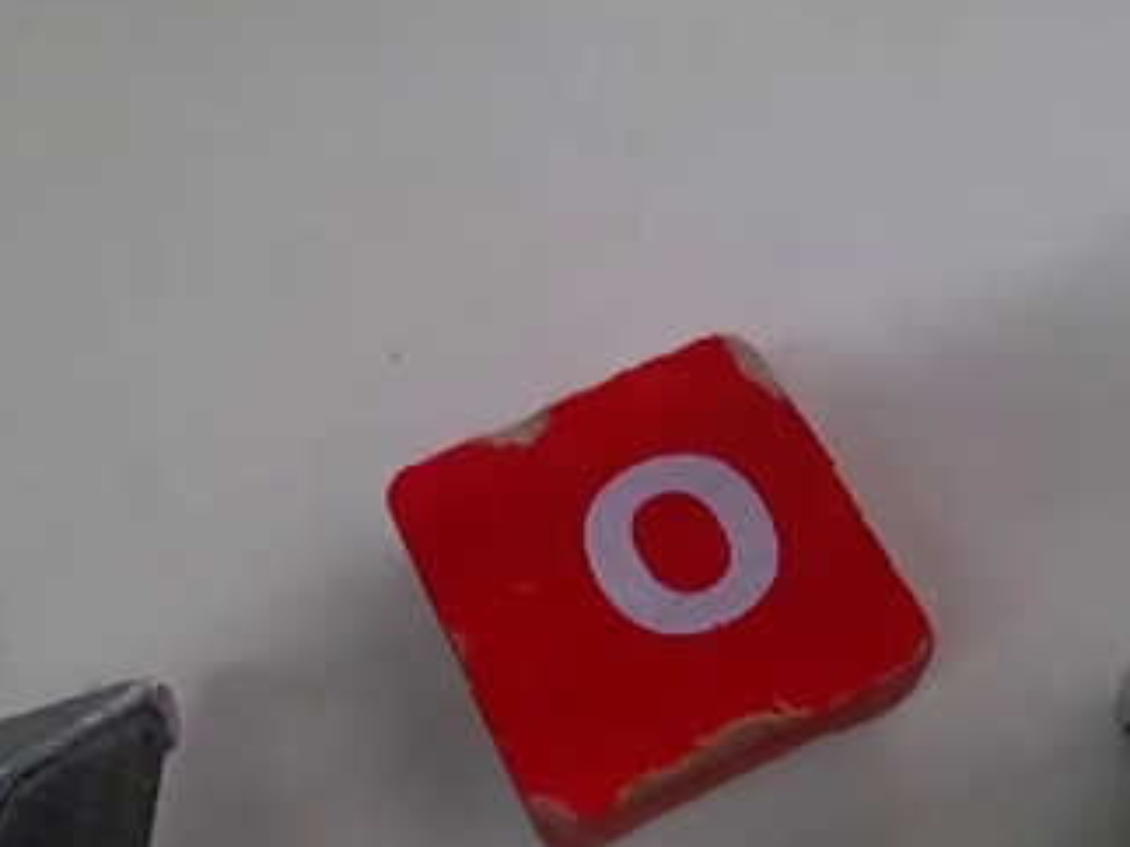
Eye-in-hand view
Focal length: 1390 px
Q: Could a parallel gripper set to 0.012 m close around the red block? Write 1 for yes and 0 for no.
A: 0
